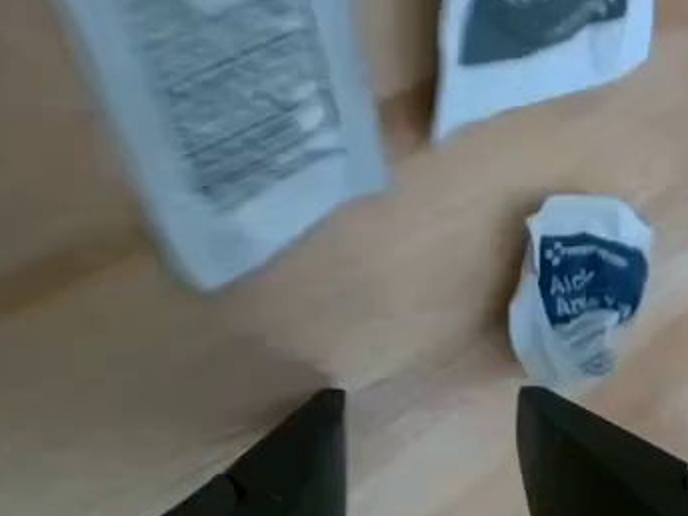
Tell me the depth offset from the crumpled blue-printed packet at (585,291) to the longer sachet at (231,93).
-5.0cm

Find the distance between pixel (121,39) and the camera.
6.8cm

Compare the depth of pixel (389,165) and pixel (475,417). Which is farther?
pixel (475,417)

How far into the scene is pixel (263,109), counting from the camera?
8.0cm

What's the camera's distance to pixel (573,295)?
12.6cm

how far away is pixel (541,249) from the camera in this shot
12.1cm

